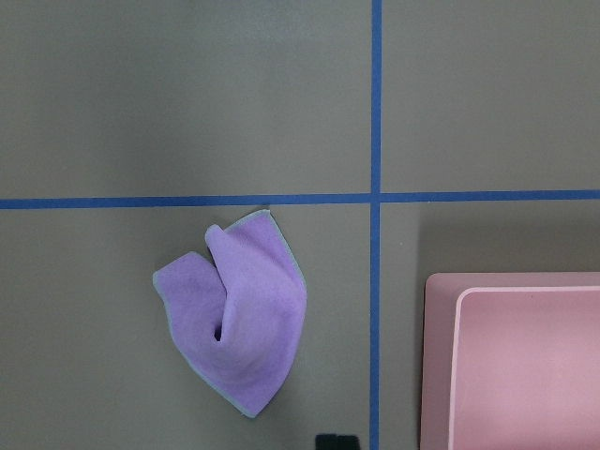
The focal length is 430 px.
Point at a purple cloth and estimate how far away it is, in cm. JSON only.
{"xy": [236, 311], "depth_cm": 36.8}
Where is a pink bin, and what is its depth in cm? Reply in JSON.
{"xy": [511, 353], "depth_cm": 47.2}
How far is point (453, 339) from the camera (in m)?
0.365
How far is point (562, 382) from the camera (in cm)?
47.7
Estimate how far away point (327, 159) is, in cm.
44.6
